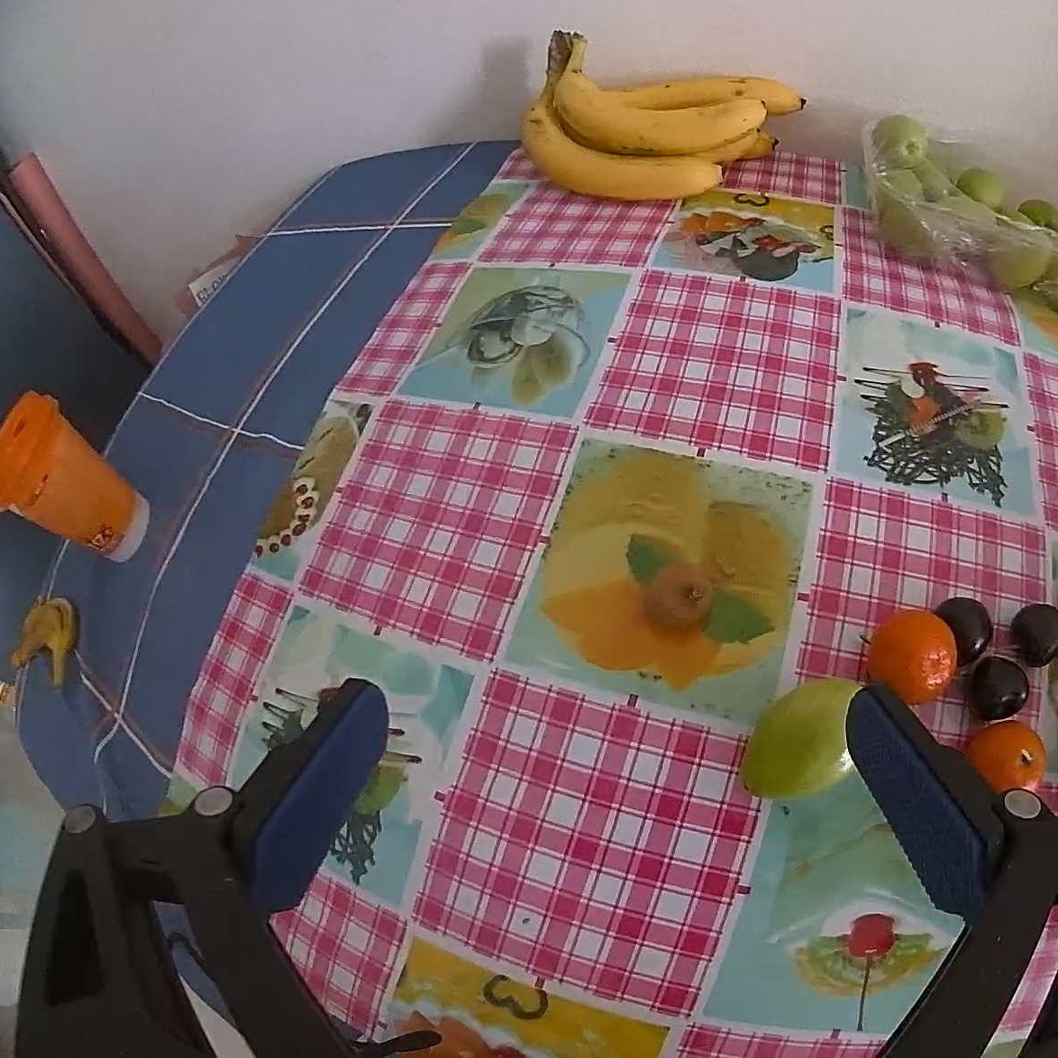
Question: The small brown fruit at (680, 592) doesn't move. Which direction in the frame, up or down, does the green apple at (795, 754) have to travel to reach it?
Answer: up

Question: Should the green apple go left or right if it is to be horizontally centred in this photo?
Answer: left

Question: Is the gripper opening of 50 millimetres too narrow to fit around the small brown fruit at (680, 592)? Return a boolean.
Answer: false

